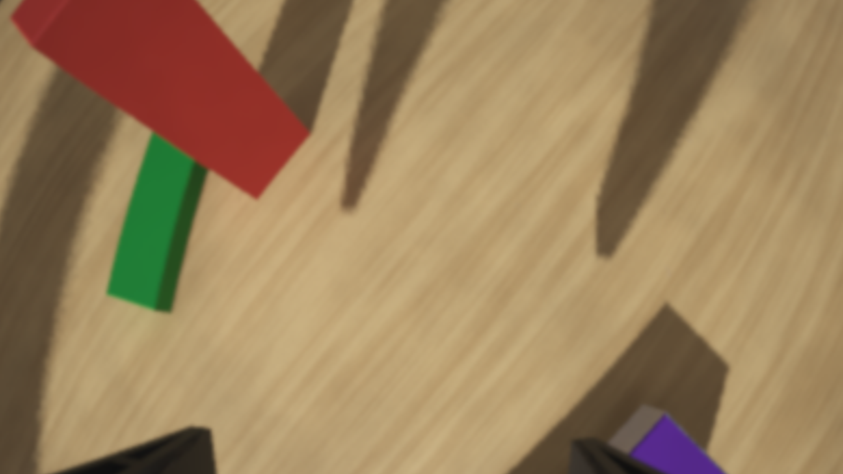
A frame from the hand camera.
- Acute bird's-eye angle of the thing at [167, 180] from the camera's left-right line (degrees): 78
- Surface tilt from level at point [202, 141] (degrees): 90
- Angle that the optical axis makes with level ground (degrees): 74
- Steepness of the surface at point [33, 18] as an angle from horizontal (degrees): 1
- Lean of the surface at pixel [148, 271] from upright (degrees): 89
